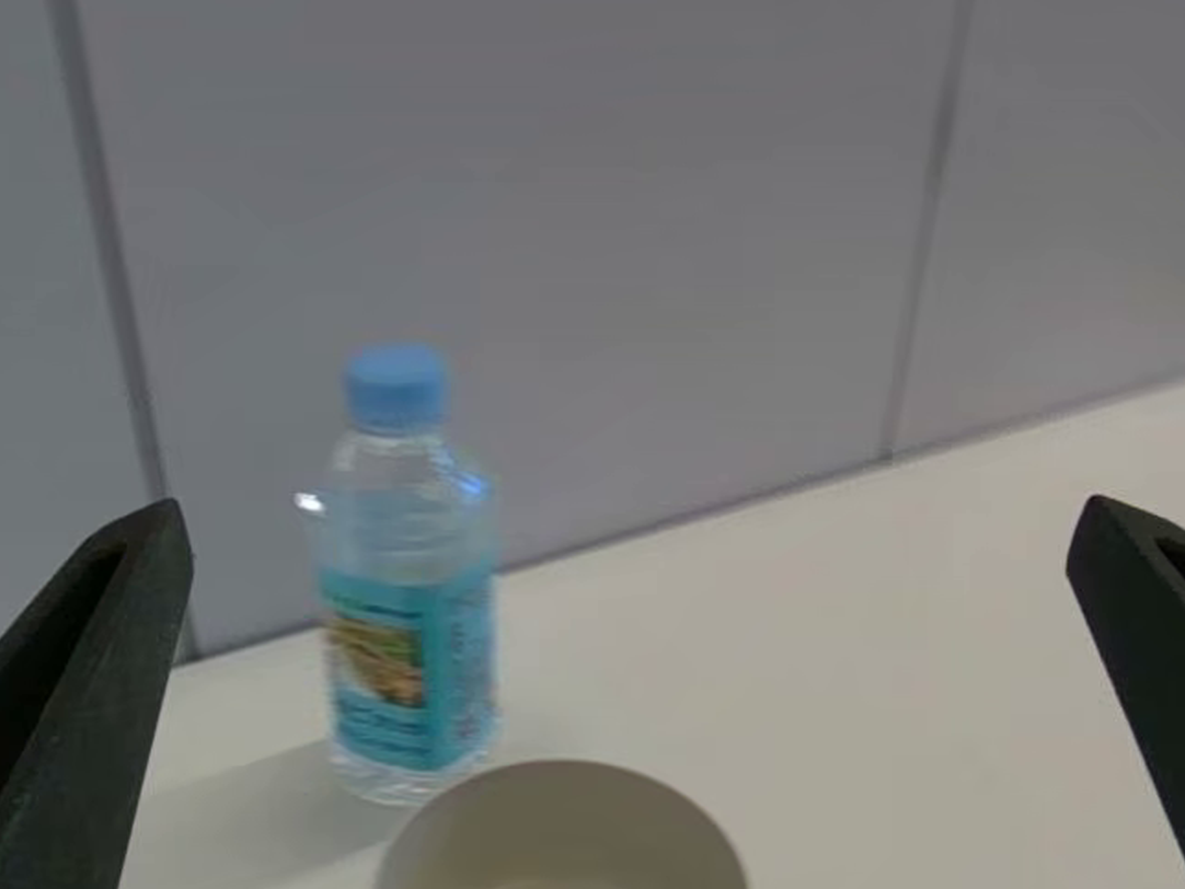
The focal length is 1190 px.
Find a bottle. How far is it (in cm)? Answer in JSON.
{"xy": [403, 525], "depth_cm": 39.8}
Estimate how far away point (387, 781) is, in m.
0.456
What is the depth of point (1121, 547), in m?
0.115
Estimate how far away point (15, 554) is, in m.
0.476
